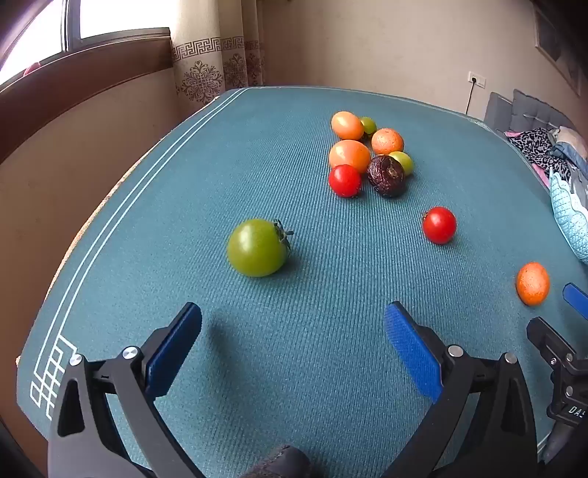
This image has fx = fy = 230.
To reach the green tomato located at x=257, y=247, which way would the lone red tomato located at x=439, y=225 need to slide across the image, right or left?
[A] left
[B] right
A
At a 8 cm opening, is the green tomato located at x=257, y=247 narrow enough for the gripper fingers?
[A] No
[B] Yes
B
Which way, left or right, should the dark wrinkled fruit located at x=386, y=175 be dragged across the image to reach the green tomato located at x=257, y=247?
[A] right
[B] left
B
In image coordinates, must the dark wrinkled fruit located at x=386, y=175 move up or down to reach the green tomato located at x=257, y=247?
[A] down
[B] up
A
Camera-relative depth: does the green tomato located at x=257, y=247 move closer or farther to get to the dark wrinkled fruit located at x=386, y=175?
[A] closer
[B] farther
B
